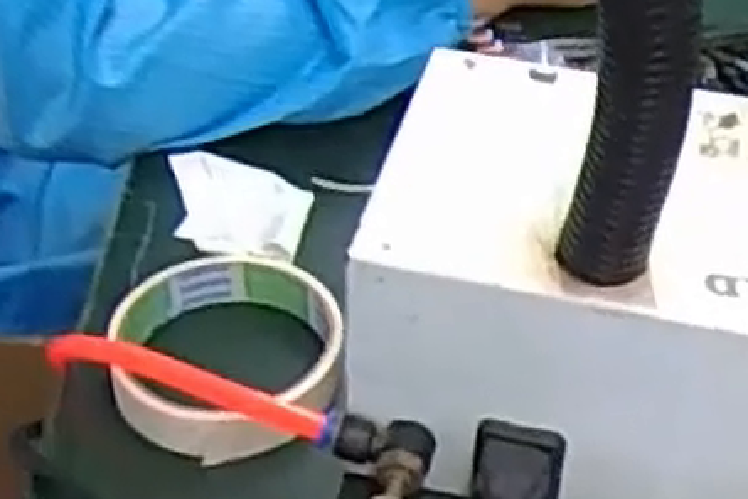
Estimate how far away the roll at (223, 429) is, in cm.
51.0
